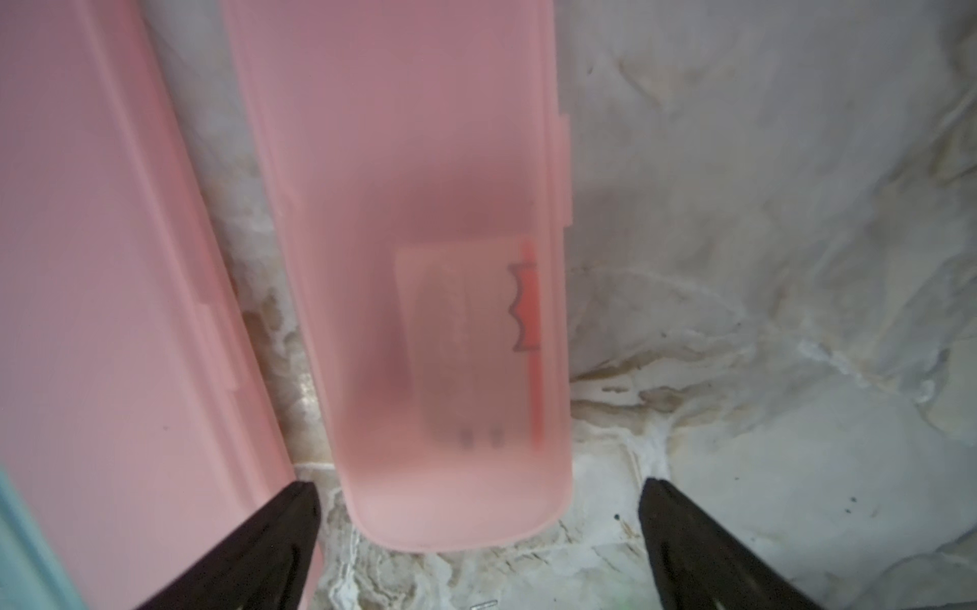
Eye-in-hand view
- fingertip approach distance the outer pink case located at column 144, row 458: 0.022 m
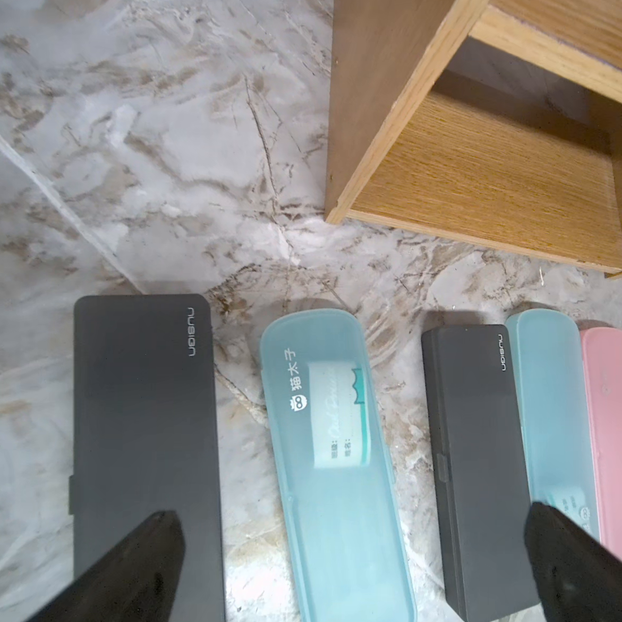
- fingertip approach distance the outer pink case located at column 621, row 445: 0.186 m
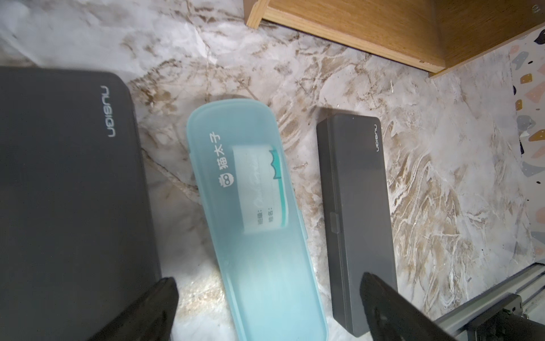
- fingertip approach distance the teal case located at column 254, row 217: 0.055 m
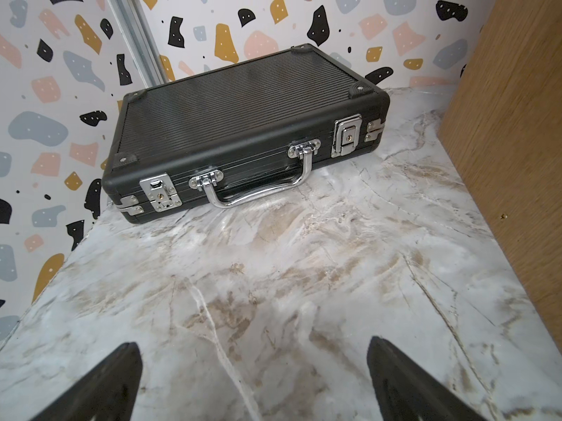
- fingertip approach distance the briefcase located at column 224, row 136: 0.179 m
